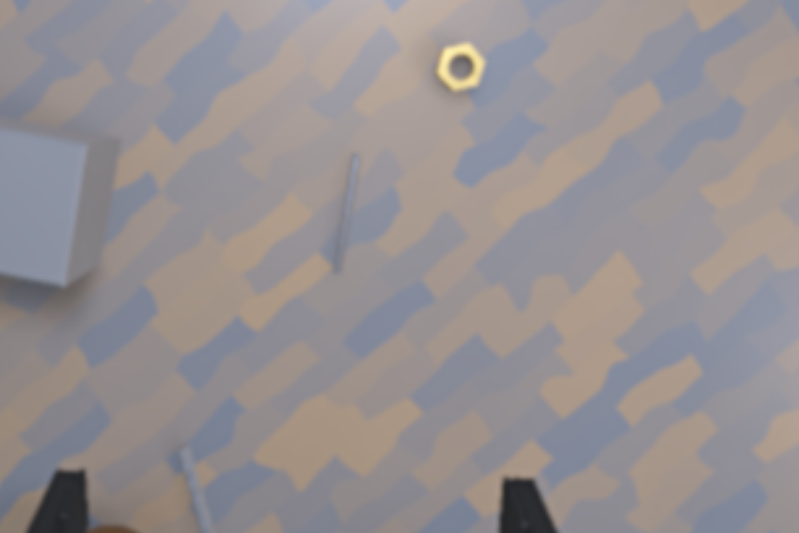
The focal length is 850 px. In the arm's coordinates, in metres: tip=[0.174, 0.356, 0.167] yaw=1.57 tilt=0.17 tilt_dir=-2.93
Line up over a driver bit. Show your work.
Driver bit: at (345, 212)
Going straight down, the gripper lands at: (312, 291)
Error right in the image ≈ 0.013 m
Error up in the image ≈ 0.033 m
Image right, in the arm's axes = (cos(yaw), sin(yaw)) = (cos(1.57), sin(1.57)) = (0.001, 1.000)
Image up, in the arm's axes = (-sin(yaw), cos(yaw)) = (-1.000, 0.001)
Move = error right × image right + error up × image up = 0.013 × (0.001, 1.000) + 0.033 × (-1.000, 0.001) = (-0.033, 0.013) m
New position = tip + move = (0.174, 0.356) + (-0.033, 0.013) = (0.141, 0.369) m
Length of the move = √((-0.033)² + 0.013²) = 0.035 m
Lined up to begin with (within 0.02 m)? 0.035 ≥ 0.02, so no
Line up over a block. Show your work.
Block: at (22, 199)
Going straight down, the gripper lands at: (312, 291)
Error right in the image ≈ -0.101 m
Error up in the image ≈ 0.041 m
Image right, in the arm's axes = (cos(yaw), sin(yaw)) = (cos(1.57), sin(1.57)) = (0.001, 1.000)
Image up, in the arm's axes = (-sin(yaw), cos(yaw)) = (-1.000, 0.001)
Move = error right × image right + error up × image up = -0.101 × (0.001, 1.000) + 0.041 × (-1.000, 0.001) = (-0.041, -0.101) m
New position = tip + move = (0.174, 0.356) + (-0.041, -0.101) = (0.133, 0.255) m
Length of the move = √((-0.041)² + (-0.101)²) = 0.109 m
Lined up to begin with (within 0.02 m)? 0.109 ≥ 0.02, so no
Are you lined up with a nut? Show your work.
Nut: at (473, 66)
Going straight down, the gripper lands at: (312, 291)
Error right in the image ≈ 0.061 m
Error up in the image ≈ 0.091 m
Image right, in the arm's axes = (cos(yaw), sin(yaw)) = (cos(1.57), sin(1.57)) = (0.001, 1.000)
Image up, in the arm's axes = (-sin(yaw), cos(yaw)) = (-1.000, 0.001)
Move = error right × image right + error up × image up = 0.061 × (0.001, 1.000) + 0.091 × (-1.000, 0.001) = (-0.091, 0.061) m
New position = tip + move = (0.174, 0.356) + (-0.091, 0.061) = (0.083, 0.417) m
Length of the move = √((-0.091)² + 0.061²) = 0.110 m
Lined up (within 0.02 m)? 0.110 ≥ 0.02, so no
